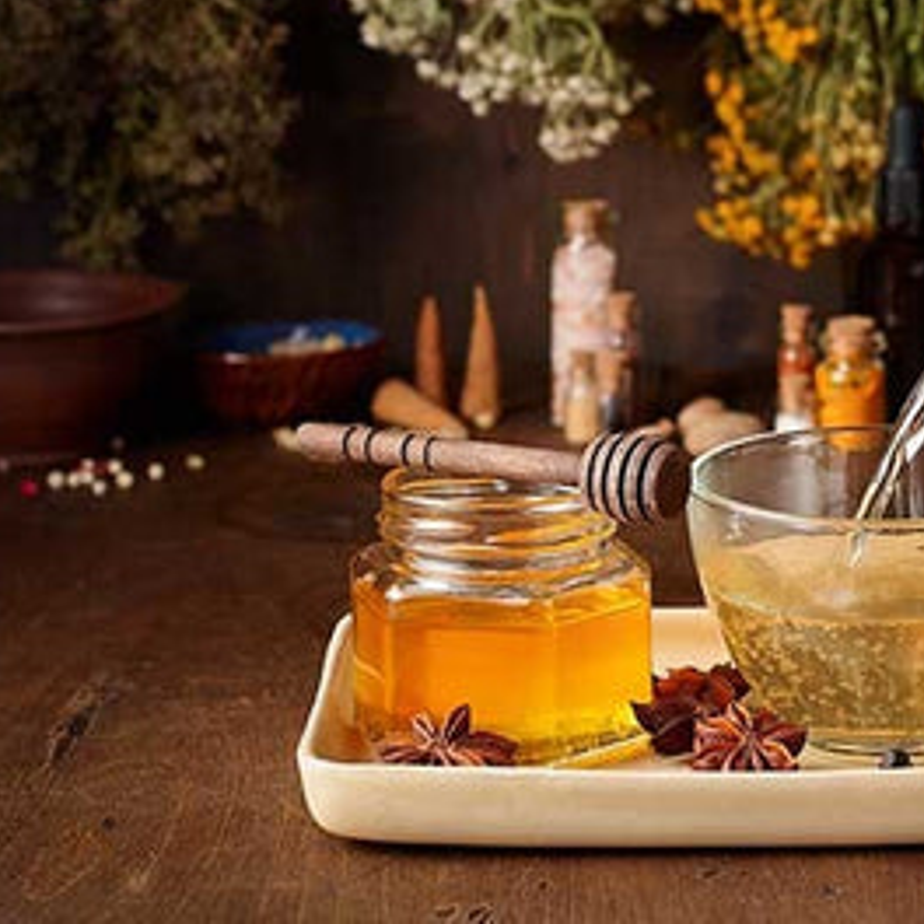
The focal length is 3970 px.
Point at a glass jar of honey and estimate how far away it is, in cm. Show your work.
Location: (498, 614)
Edge pixels: (358, 554), (649, 677)
Size in the image = sqrt((649 - 358)^2 + (677 - 554)^2) = 316 px
Real size ≈ 8.3 cm
Distance = focal length * real size / size in the image = 3970 * 8.3 / 316 = 104.3 cm
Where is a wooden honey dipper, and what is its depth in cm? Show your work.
Location: (596, 470)
Edge pixels: (299, 439), (687, 484)
Size in the image = sqrt((687 - 299)^2 + (484 - 439)^2) = 391 px
Real size ≈ 10.2 cm
Distance = focal length * real size / size in the image = 3970 * 10.2 / 391 = 103.6 cm
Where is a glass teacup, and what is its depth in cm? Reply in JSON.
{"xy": [911, 582], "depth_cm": 101.8}
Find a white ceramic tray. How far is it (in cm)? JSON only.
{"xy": [691, 792], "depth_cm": 98.6}
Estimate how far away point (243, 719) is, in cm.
110.9
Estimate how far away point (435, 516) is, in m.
1.059
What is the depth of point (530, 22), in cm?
142.8
